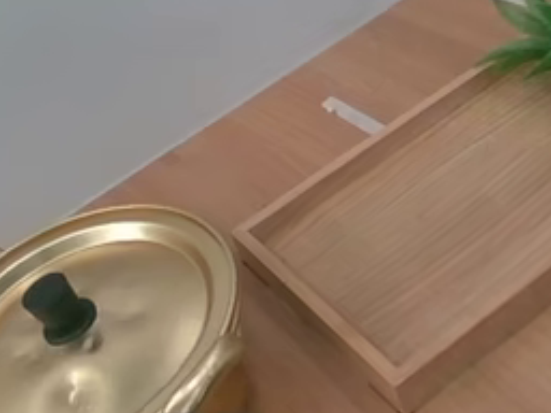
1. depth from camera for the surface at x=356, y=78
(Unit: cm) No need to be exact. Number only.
62
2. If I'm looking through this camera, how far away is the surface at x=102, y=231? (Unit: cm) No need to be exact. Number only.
46
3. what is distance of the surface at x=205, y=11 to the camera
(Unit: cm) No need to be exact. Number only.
60
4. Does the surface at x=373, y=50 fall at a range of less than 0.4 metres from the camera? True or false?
false
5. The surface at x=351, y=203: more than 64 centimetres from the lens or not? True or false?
false
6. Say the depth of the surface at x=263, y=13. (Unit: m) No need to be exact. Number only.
0.62
